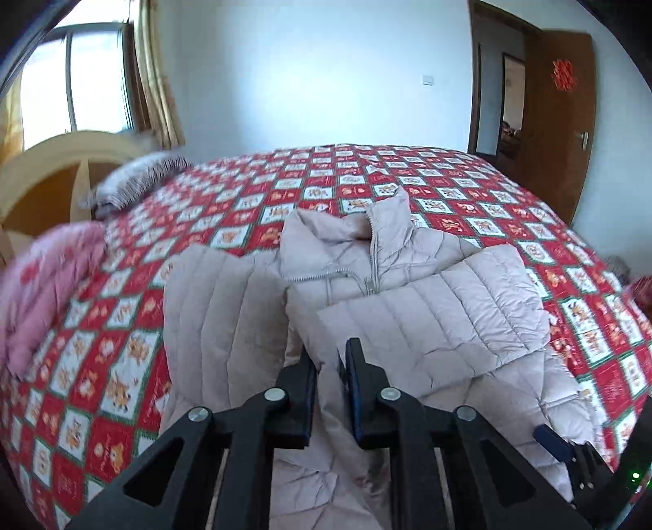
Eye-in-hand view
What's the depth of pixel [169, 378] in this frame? Around 268 millimetres.
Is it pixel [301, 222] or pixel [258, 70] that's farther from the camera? Pixel [258, 70].
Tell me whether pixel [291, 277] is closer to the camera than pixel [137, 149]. Yes.
